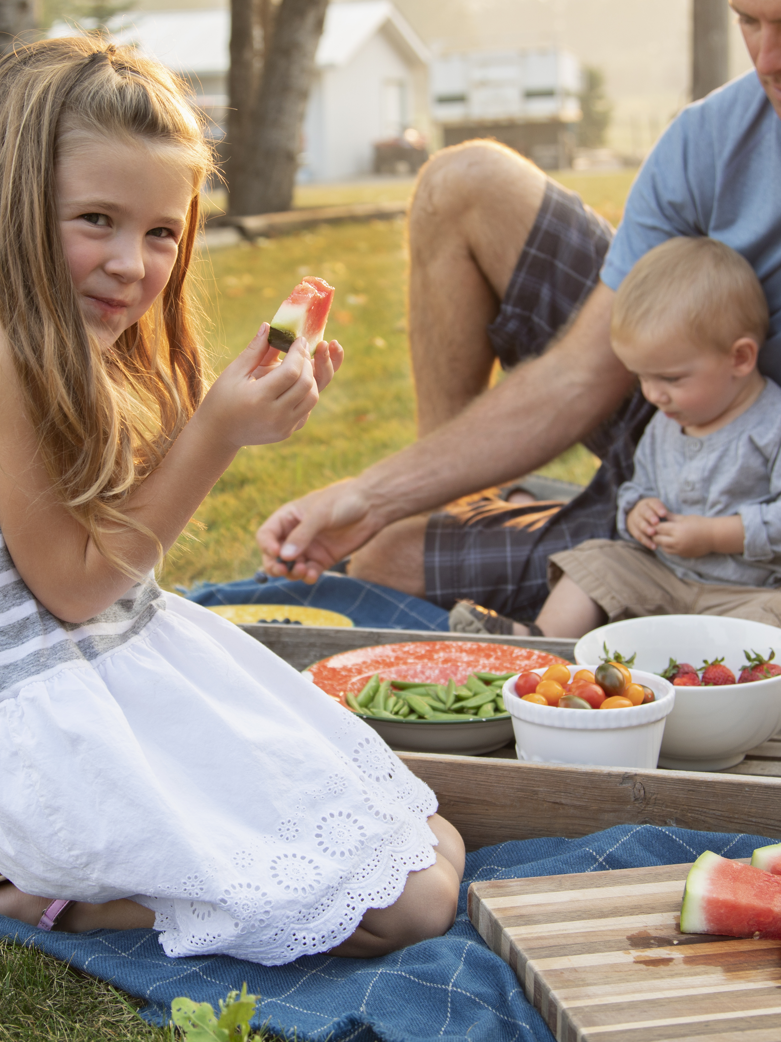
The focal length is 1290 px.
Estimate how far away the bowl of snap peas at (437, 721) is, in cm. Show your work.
Opposite edges: (342, 701), (502, 699)
True span ~ 30.1 cm
Apparent span = sqrt((502 - 342)**2 + (701 - 699)**2) = 160 px
Depth = focal length * true span / apparent span = 1290 * 30.1 / 160 = 242.7 cm
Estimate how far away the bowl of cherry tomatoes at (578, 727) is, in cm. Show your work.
Opposite edges: (503, 699), (674, 699)
True span ~ 29.8 cm
Apparent span = 674 - 503 = 171 px
Depth = focal length * true span / apparent span = 1290 * 29.8 / 171 = 224.8 cm
